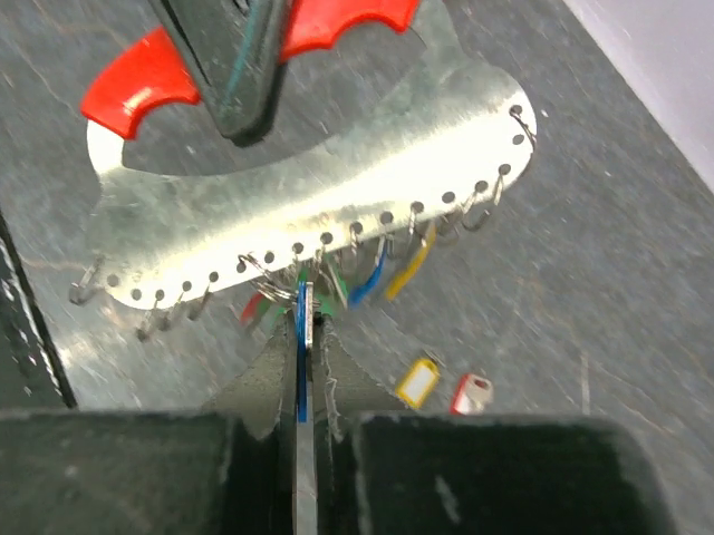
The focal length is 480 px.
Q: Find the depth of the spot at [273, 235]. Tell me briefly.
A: It's about 0.153 m away.
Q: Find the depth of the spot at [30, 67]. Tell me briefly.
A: It's about 0.404 m away.
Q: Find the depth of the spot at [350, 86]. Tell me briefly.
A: It's about 0.503 m away.
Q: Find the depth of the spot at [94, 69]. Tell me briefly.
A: It's about 0.421 m away.
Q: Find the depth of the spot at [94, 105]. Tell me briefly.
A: It's about 0.146 m away.
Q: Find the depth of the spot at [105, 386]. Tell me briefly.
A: It's about 0.337 m away.
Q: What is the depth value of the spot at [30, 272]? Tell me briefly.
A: The depth is 0.347 m.
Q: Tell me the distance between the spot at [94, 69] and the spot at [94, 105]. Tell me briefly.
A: Around 0.343 m, point to point.
